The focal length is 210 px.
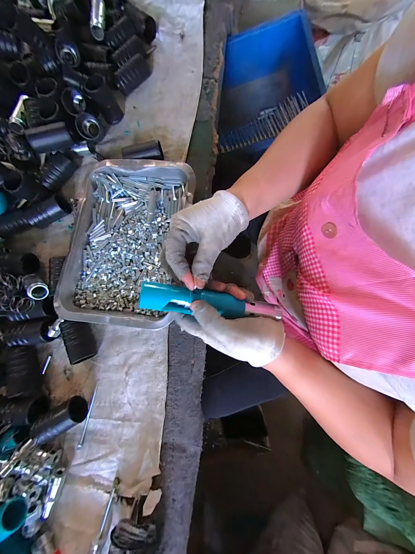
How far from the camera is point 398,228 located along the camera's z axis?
170 millimetres

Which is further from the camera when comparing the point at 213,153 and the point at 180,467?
the point at 213,153

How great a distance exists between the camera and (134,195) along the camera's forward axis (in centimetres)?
35.0

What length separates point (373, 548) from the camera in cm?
48.9

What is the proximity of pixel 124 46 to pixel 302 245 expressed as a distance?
483 millimetres

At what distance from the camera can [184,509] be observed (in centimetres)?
27.0

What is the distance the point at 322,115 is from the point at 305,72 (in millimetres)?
557

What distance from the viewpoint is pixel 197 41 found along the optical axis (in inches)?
15.78

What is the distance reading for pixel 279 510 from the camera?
2.263ft

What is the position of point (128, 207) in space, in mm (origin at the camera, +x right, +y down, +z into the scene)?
(-130, -115, 349)

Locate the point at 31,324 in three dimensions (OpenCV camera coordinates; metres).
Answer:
(-0.261, 0.070, 0.312)

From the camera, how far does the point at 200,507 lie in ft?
2.327

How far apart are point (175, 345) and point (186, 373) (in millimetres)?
42

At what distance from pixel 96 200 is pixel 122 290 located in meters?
0.160

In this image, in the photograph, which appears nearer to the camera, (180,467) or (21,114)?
(180,467)

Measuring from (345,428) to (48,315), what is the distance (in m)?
0.419

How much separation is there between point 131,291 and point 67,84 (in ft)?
1.228

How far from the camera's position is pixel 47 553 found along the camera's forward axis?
0.865 ft

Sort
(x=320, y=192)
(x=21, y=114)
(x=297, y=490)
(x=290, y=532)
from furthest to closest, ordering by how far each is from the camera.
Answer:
(x=297, y=490) > (x=290, y=532) > (x=21, y=114) > (x=320, y=192)

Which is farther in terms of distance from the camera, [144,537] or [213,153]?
[213,153]

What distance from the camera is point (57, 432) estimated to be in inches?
10.80

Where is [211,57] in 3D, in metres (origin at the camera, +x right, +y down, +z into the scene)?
(0.008, -0.417, 0.401)

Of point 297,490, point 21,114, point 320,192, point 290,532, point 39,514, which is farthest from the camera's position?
point 297,490
